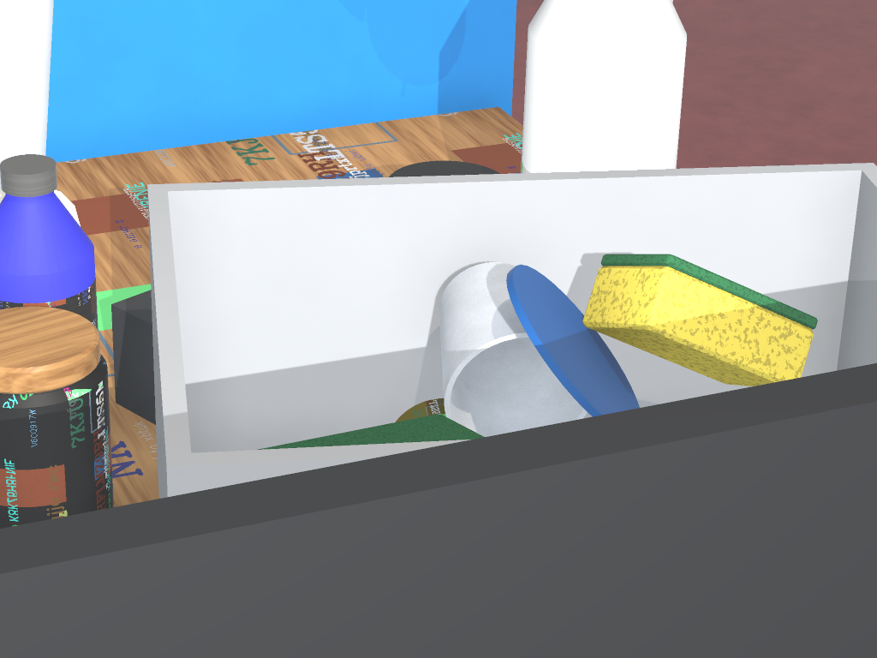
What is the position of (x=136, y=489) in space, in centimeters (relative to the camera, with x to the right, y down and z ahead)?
(-16.6, 8.9, 116.6)

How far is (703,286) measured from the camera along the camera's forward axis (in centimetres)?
104.6

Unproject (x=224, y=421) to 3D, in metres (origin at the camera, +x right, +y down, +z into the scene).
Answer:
(-0.119, 0.052, 1.174)

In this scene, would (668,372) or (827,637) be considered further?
(668,372)

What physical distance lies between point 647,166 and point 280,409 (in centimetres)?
24.4

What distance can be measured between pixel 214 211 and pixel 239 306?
0.189 ft

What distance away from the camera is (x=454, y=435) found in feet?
3.305

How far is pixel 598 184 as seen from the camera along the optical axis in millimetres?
1144

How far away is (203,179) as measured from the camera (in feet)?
5.159

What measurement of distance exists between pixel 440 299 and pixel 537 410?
0.092 metres

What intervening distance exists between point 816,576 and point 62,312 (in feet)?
1.963

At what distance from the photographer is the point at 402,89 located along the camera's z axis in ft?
5.539

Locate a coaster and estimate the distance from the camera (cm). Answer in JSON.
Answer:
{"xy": [569, 343], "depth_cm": 104.1}

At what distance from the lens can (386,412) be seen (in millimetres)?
1187

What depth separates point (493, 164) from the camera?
161.5 cm

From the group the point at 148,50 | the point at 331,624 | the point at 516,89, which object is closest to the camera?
the point at 331,624

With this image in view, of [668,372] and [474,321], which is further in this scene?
[668,372]

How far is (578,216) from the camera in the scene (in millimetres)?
1151
